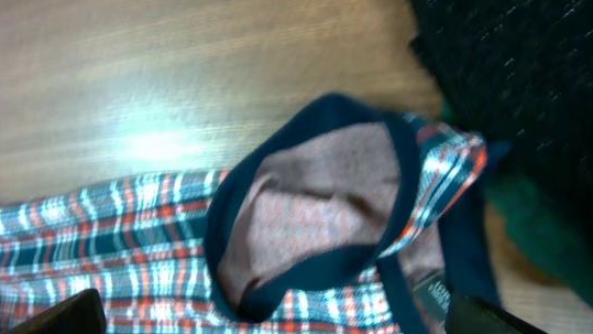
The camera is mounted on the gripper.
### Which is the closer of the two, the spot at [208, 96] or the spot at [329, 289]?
The spot at [329, 289].

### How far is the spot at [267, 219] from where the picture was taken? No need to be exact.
25 cm.

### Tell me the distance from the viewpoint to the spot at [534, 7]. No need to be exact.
18 cm.

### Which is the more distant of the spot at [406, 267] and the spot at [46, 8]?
The spot at [46, 8].

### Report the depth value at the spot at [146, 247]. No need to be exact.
29 cm.

